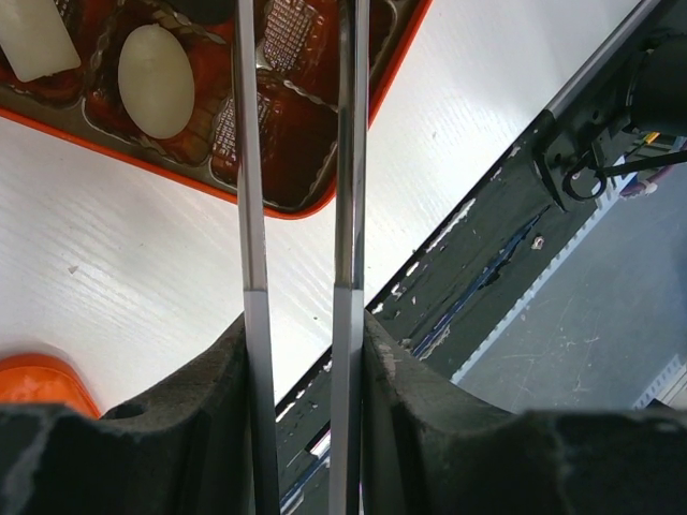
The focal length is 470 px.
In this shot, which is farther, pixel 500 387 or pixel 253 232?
pixel 500 387

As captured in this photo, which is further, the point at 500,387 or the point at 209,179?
the point at 500,387

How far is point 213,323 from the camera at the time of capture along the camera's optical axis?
0.244 meters

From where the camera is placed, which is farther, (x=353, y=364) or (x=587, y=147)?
(x=587, y=147)

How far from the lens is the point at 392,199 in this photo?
0.905 ft

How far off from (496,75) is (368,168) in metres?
0.099

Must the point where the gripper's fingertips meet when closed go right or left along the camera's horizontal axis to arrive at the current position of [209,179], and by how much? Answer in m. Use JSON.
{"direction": "left", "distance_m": 0.035}

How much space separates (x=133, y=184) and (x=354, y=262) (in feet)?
0.443

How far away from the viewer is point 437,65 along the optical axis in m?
0.256

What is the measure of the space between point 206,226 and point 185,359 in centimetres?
7.6

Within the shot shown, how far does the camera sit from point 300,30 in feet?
0.645

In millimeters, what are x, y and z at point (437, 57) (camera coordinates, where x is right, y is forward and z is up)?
(50, 254, 108)

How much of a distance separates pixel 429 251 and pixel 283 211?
0.502 ft

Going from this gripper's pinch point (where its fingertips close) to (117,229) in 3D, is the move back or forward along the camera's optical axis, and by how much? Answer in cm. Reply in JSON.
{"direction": "forward", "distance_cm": 5.1}

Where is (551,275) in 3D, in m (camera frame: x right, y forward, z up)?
(0.169, 0.391, -0.015)

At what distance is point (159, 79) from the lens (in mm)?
165

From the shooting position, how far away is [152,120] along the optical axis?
16.8 cm

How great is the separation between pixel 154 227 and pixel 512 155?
9.09 inches

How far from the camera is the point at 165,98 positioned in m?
0.167

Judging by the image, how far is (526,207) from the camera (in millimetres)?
340

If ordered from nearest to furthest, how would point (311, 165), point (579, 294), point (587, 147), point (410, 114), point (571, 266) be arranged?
point (311, 165)
point (410, 114)
point (587, 147)
point (571, 266)
point (579, 294)

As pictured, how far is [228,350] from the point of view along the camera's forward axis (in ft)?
0.343

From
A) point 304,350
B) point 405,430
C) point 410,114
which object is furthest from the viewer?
point 304,350

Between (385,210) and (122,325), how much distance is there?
0.157 meters

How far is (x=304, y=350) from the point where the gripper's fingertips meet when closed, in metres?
0.143

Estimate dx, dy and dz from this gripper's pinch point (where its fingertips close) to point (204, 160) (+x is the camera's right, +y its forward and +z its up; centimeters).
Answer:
(-3.7, 1.2, 5.3)

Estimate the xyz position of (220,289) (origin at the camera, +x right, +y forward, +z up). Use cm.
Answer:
(-6.4, 23.9, -1.7)
